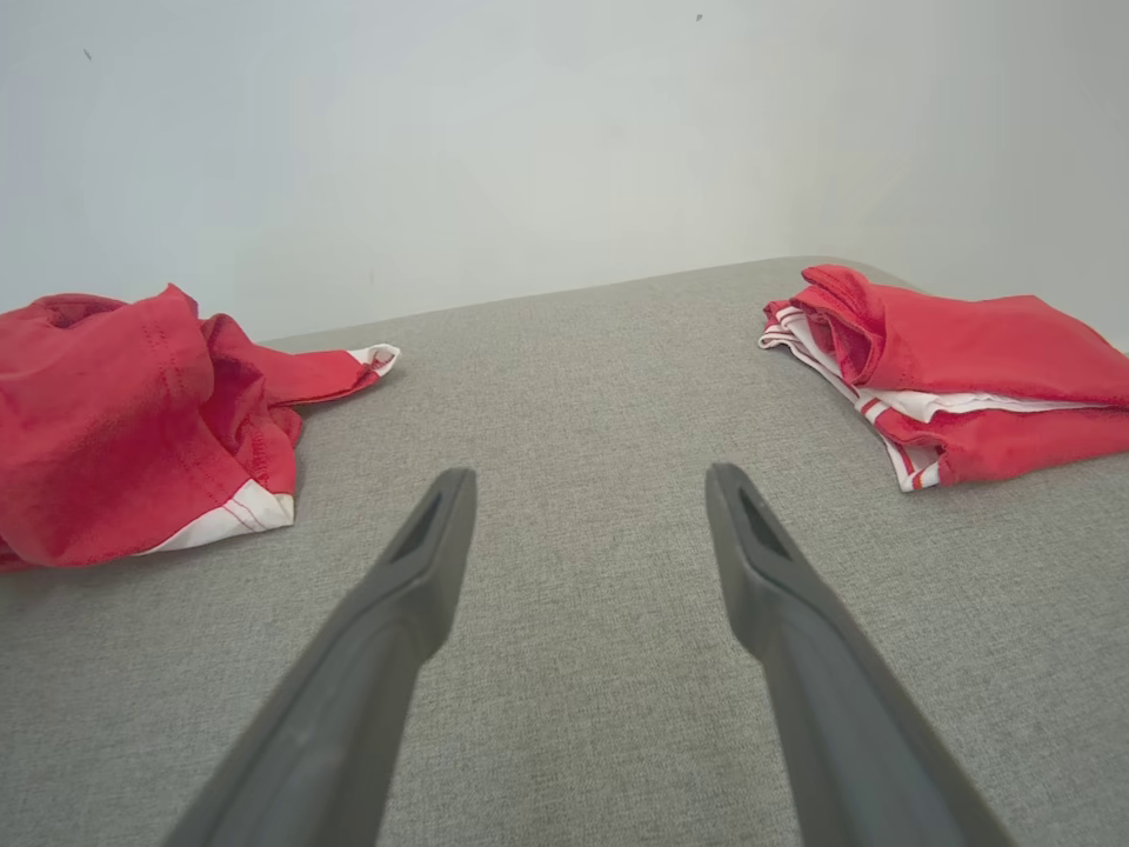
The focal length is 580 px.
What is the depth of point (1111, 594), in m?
0.20
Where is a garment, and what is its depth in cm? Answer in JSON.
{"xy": [71, 425], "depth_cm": 20.9}
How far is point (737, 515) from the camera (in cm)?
9.7
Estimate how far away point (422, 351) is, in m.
0.39
